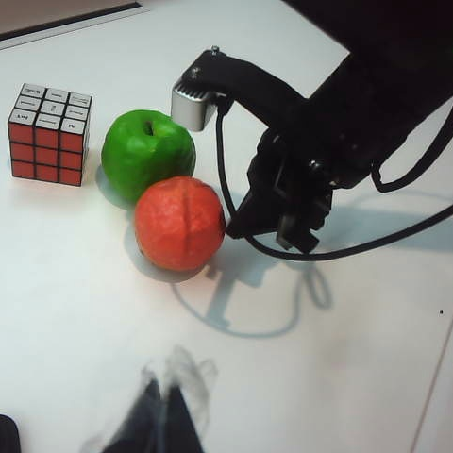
- Measure the gap from the fingertips to the apple near (148,150). Answer in centimetres. Format: JSON
- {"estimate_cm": 26.3}
- Teleop check — nudging the hand 20cm forward, would it still be short of the cube near (49,120)? Format: JSON
- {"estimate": true}
- Sighting down the gripper, is the wrinkled orange-red fruit near (179,219) within 2.8cm of that line? Format: JSON
- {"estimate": false}
- Which way, and how far, should the hand shift sideways to be centered on the cube near (49,120)? Answer in centimetres. Format: JSON Count left as positive.
- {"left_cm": 11.6}
- what's the forward distance to the wrinkled orange-red fruit near (179,219) from the fingertips along the gripper's axis
Answer in centimetres. Format: JSON
- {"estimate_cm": 20.0}
